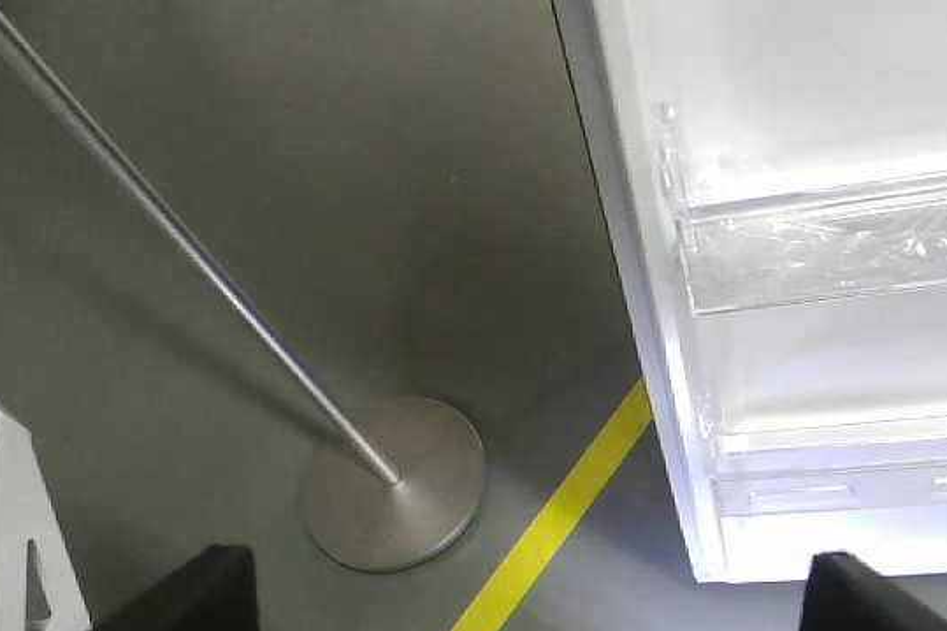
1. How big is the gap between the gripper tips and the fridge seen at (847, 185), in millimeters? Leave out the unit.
417
